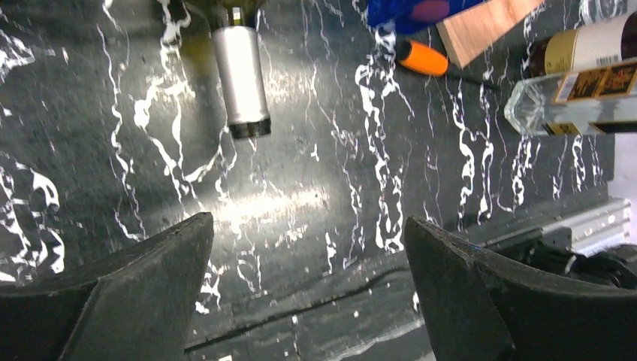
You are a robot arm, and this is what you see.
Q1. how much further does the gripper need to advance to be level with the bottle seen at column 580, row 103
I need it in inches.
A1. 8.8 inches.

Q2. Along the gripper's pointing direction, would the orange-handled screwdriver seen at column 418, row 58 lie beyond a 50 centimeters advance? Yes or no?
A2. No.

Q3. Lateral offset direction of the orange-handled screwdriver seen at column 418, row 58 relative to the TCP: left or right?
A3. Right.

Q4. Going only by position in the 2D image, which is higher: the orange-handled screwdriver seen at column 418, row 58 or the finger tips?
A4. The orange-handled screwdriver seen at column 418, row 58.

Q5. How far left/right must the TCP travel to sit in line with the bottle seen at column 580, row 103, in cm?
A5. Right by 30.8 centimeters.

